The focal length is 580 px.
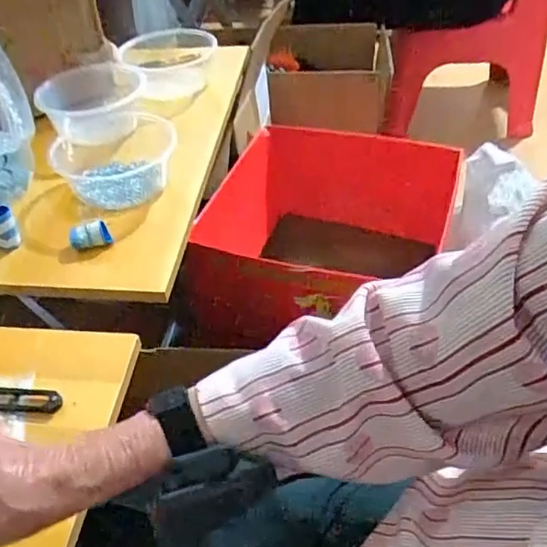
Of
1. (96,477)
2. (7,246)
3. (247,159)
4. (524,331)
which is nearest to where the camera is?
(524,331)

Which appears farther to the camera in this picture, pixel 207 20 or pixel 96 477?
pixel 207 20

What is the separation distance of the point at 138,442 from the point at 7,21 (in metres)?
0.666

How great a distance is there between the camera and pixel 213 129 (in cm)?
95.5

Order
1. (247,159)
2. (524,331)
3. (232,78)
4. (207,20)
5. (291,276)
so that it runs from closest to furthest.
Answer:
(524,331) < (291,276) < (232,78) < (247,159) < (207,20)

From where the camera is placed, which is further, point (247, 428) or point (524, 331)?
point (247, 428)

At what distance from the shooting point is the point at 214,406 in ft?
1.047

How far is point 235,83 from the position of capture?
3.053 ft

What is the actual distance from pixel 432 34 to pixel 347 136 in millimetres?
554

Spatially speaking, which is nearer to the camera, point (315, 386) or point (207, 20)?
point (315, 386)

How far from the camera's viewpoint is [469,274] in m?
0.277

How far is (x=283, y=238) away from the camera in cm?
113.6

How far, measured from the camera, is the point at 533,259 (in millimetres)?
255

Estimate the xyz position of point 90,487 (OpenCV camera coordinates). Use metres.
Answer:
(-0.100, 0.116, 0.298)

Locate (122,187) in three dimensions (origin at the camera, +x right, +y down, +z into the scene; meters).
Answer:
(-0.171, -0.096, 0.646)

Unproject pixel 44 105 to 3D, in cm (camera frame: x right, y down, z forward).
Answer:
(-29.1, -21.1, 72.7)

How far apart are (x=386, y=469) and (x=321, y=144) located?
0.822 meters

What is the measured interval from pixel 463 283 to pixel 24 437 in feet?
1.110

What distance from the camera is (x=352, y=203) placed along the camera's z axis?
3.821 feet

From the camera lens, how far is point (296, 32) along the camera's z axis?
4.604 ft

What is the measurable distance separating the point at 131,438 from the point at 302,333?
0.114 m

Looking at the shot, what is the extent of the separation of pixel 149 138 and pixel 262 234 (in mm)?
406

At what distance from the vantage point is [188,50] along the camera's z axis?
0.959 meters
